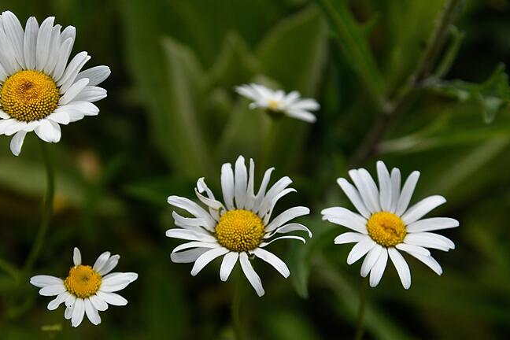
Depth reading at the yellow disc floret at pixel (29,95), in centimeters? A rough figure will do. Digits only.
30
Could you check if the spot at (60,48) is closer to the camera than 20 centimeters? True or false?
False.
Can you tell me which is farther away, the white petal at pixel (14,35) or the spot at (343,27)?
spot at (343,27)
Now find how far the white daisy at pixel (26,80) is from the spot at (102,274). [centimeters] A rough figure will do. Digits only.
6
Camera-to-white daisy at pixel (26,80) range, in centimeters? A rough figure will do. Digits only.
30
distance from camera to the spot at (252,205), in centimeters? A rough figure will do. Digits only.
31
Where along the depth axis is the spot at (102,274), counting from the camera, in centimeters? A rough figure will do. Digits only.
30
